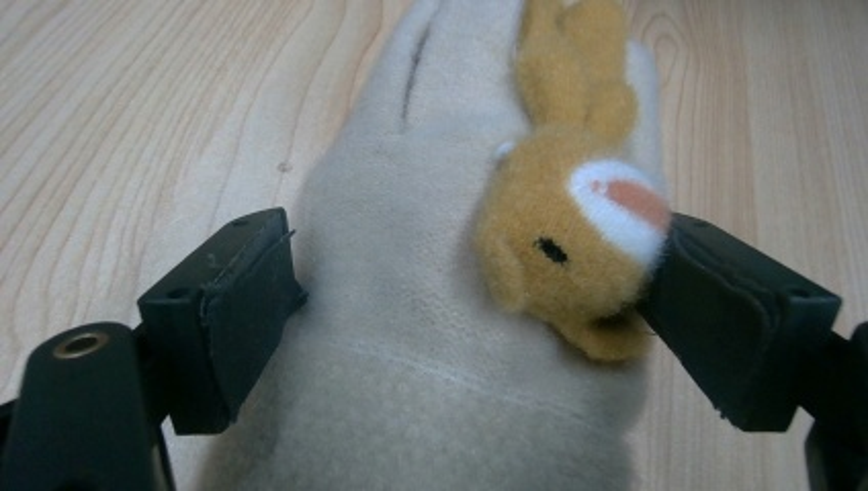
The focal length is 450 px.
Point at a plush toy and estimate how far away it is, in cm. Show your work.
Position in the image: (574, 219)
Edges: (501, 162), (653, 188)
Span in the image = sqrt((653 - 501)^2 + (188 - 162)^2) = 154 px
Real span ≈ 2.7 cm
Depth = focal length * real span / span in the image = 450 * 2.7 / 154 = 7.9 cm
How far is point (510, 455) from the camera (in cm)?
7.3
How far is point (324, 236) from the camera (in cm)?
9.5
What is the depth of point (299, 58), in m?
0.158
